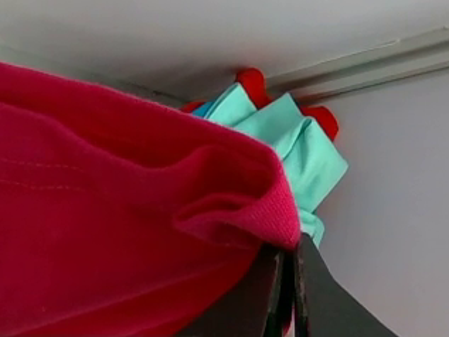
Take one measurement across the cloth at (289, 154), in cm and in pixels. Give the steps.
True size ≈ 12.2 cm
Opposite edges: (228, 89), (327, 195)
Size in pixels = √((327 - 228)² + (195 - 89)²) = 145 px
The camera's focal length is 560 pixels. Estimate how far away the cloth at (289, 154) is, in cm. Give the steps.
Distance = focal length · true size / size in pixels = 560 · 12.2 / 145 = 47.1 cm
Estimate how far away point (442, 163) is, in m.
0.490
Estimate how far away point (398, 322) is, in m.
0.499
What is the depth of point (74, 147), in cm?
16.7
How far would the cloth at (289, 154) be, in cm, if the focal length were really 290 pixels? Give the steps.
Distance = focal length · true size / size in pixels = 290 · 12.2 / 145 = 24.4 cm
